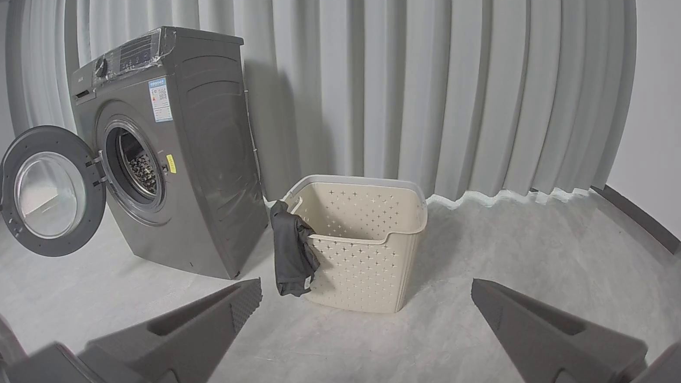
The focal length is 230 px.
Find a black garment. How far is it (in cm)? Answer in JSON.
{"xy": [292, 246], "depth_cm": 50.4}
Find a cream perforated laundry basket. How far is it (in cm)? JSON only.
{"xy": [365, 244], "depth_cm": 51.9}
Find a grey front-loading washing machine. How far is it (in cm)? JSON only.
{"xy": [177, 147], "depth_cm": 50.5}
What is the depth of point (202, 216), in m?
0.59
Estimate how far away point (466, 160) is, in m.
1.12
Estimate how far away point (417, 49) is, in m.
0.93
